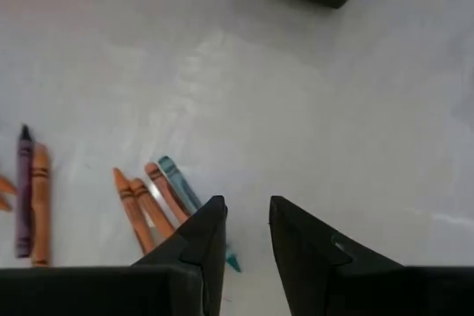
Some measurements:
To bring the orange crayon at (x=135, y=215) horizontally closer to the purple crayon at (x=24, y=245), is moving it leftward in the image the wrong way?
no

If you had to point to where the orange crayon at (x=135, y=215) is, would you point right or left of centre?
left

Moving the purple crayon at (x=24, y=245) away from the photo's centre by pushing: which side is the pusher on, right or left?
right

